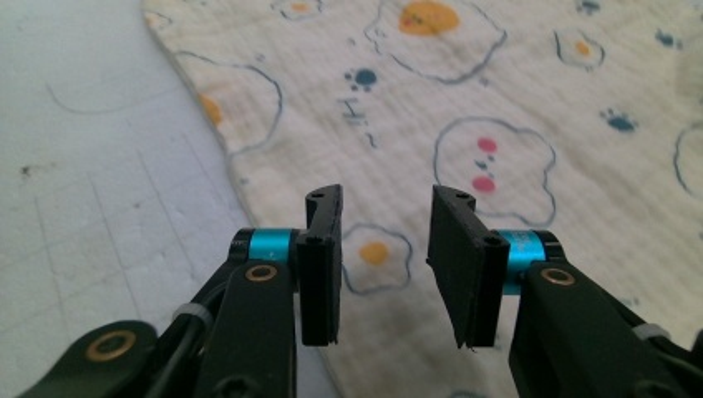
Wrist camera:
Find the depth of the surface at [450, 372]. 4.2 inches
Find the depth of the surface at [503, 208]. 5.6 inches
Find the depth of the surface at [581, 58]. 7.7 inches
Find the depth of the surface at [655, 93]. 7.2 inches
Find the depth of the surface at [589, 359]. 2.0 inches
